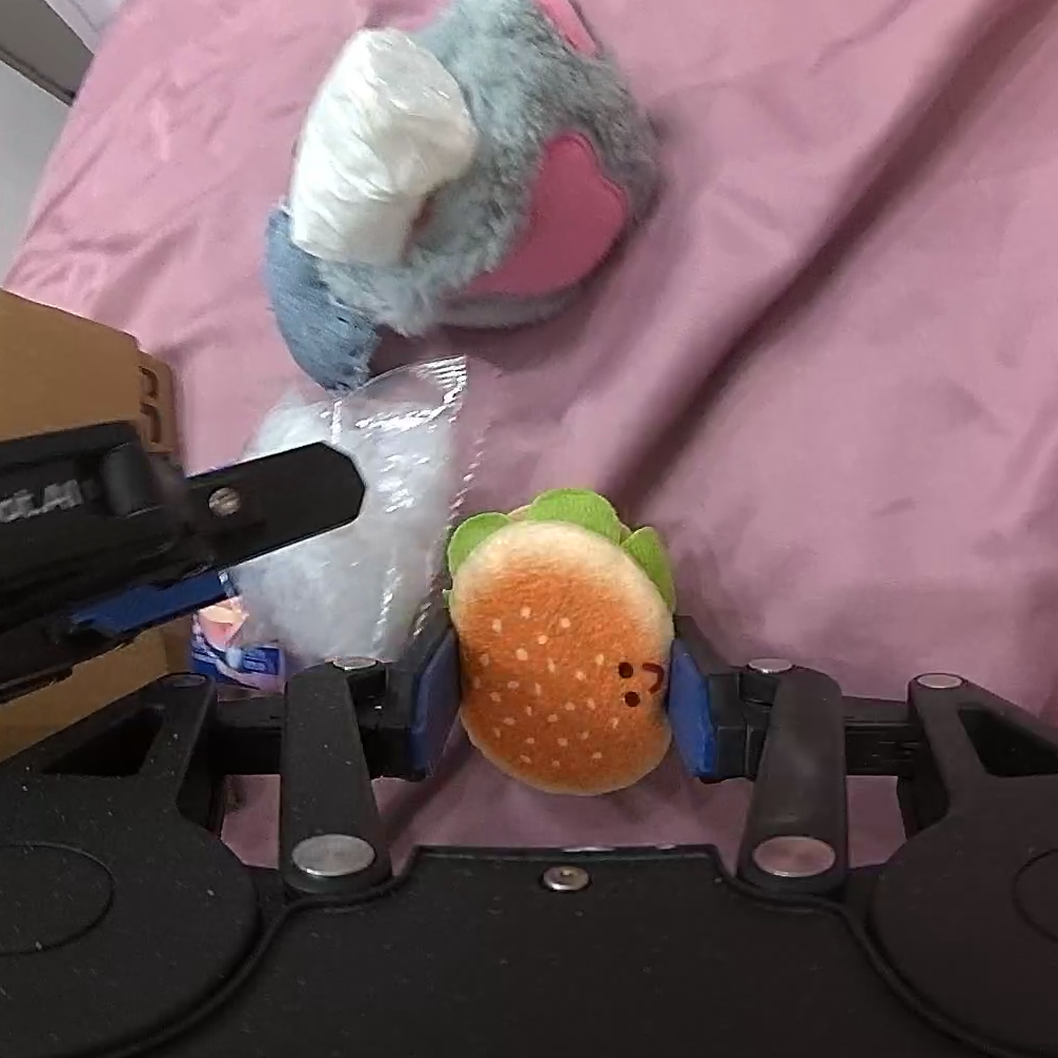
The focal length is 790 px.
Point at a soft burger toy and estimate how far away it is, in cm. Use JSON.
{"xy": [557, 594], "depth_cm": 12.3}
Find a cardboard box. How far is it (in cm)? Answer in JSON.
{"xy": [26, 367], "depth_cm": 23.6}
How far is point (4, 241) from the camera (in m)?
1.22
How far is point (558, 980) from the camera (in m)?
0.04
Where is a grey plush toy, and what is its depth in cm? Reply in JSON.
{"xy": [476, 158], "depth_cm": 15.8}
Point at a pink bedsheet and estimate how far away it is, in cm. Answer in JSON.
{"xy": [984, 352], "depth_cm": 15.5}
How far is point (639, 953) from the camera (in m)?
0.05
